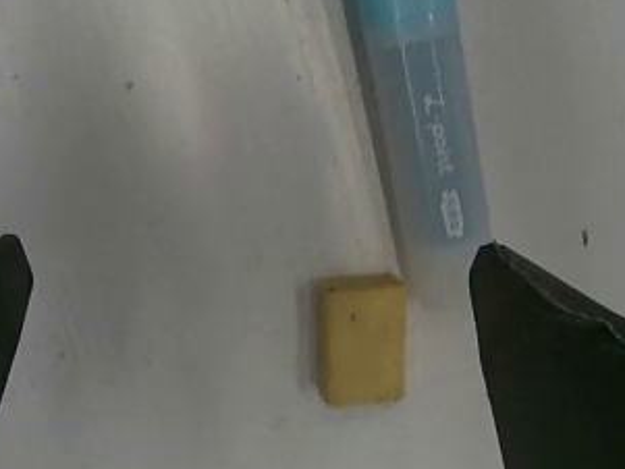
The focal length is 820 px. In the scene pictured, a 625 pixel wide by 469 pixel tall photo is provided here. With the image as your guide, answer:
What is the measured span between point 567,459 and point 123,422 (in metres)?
0.14

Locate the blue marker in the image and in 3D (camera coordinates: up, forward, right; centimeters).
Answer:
(410, 63), at (4.1, 19.4, 2.3)

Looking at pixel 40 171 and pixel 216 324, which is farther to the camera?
pixel 216 324

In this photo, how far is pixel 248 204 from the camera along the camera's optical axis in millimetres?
212

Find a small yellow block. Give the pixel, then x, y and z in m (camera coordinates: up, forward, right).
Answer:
(362, 335), at (-0.026, 0.217, 0.013)

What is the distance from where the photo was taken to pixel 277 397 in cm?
22.8

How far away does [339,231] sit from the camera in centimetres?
21.9

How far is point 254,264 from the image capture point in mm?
216

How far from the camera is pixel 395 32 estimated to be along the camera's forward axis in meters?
0.19

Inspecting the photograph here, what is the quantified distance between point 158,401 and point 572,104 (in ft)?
0.45

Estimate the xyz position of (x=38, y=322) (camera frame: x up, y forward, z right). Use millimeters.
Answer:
(-22, 208, -70)

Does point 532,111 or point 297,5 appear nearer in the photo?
point 297,5

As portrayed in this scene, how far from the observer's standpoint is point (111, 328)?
213mm

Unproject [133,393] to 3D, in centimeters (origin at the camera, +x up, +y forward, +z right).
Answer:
(-4.2, 21.9, -4.8)

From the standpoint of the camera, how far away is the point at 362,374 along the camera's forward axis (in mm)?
220

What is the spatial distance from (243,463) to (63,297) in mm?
69

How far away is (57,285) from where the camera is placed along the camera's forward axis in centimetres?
20.6

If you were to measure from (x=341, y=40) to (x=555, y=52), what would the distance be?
6.0 cm

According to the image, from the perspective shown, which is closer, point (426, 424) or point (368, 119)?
point (368, 119)
